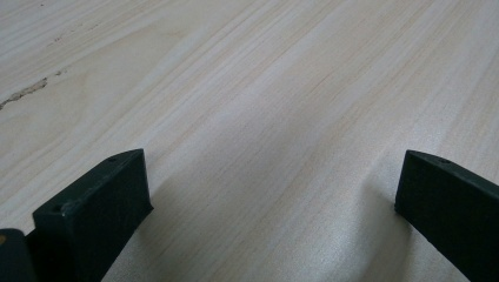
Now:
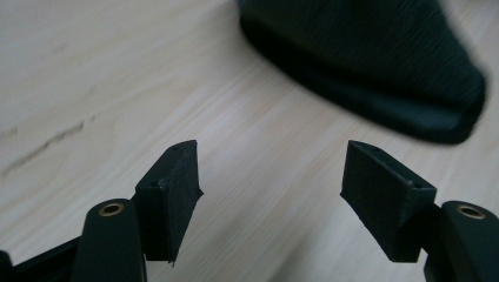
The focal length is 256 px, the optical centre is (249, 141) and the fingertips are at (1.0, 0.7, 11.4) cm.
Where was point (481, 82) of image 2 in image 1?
out of view
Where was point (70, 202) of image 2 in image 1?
[29, 179]
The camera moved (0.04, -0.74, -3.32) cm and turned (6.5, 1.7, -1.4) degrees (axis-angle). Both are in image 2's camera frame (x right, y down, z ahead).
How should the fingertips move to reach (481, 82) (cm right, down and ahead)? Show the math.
Same point in image 1: out of view, so can't triangulate
Depth ≈ 18.6 cm
Right of the camera = (x − centre x) × depth ÷ focal length = (481 − 249) × 18.6 ÷ 256 = 16.9 cm
Down from the camera = (y − centre y) × depth ÷ focal length = (82 − 141) × 18.6 ÷ 256 = -4.3 cm
Offset = (right, down, depth) − fingertips = (16.9, -4.3, 18.6) − (1.0, 0.7, 11.4) = (15.9, -5.0, 7.2) cm
Between the fingers? no
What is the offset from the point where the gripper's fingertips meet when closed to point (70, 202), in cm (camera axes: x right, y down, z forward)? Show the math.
Same point in image 1: (29, 179)
Lens distortion: small
Corrected for the turn = (29, 179) rotated by (-6.5, -1.7, 1.4) degrees = (9, 205)
Disparity in x = 9 − 70 = -61 px
Pixels from centre = 9 − 249 = -240 px
Depth = (focal length × move right − pixels from centre × move ahead) ÷ disparity = (256 × 0.04 − (-240) × (-3.32)) ÷ (-61) = (10.24 − 796.8) ÷ (-61) = -786.56 ÷ (-61) = 12.9 cm
Right of the camera = (x − centre x) × depth ÷ focal length = (70 − 249) × 12.9 ÷ 256 = -9.0 cm
Down from the camera = (y − centre y) × depth ÷ focal length = (202 − 141) × 12.9 ÷ 256 = 3.1 cm
Offset = (right, down, depth) − fingertips = (-9.0, 3.1, 12.9) − (1.0, 0.7, 11.4) = (-10.0, 2.4, 1.5) cm
Between the fingers? no
